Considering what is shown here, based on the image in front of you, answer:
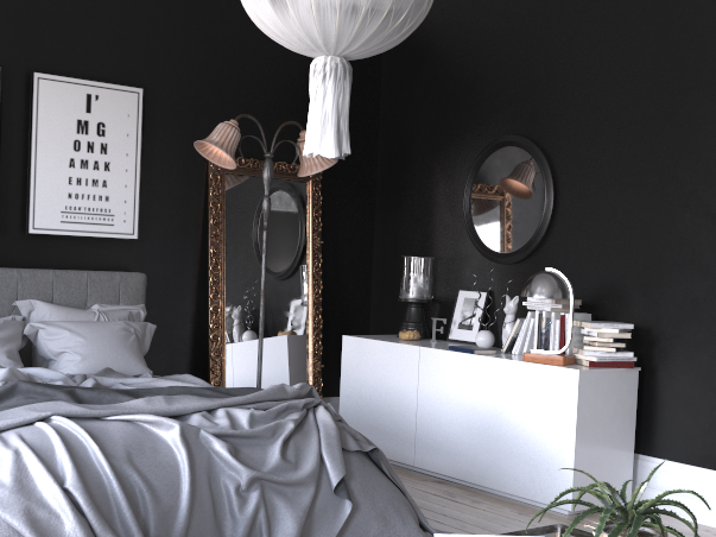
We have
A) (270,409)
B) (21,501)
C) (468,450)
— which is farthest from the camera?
(468,450)

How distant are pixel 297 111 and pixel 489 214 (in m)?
1.79

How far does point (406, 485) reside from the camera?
6.87 meters

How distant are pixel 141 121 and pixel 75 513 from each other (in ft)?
12.5

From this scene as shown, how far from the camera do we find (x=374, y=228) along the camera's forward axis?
883 cm

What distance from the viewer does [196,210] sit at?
309 inches

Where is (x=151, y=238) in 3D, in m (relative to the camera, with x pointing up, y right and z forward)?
(0.21, -1.47, 7.66)

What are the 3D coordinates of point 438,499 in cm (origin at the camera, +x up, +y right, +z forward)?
(-144, 50, 650)

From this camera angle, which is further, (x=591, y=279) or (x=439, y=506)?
(x=591, y=279)

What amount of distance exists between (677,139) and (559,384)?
1.67 m

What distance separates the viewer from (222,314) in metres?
7.84

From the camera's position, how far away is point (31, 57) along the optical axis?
23.4 ft

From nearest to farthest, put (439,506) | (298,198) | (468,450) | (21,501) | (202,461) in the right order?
1. (21,501)
2. (202,461)
3. (439,506)
4. (468,450)
5. (298,198)

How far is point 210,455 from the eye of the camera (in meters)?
4.92

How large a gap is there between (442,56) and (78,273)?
3186 millimetres

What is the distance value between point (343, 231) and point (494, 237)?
59.7 inches

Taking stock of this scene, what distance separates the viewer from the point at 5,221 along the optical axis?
706 cm

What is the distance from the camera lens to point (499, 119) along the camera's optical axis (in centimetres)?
765

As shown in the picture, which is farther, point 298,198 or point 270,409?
point 298,198

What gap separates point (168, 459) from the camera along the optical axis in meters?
4.80

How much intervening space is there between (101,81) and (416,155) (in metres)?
2.48

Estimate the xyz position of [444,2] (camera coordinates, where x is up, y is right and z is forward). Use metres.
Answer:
(2.05, 0.67, 8.19)

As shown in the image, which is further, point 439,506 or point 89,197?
point 89,197
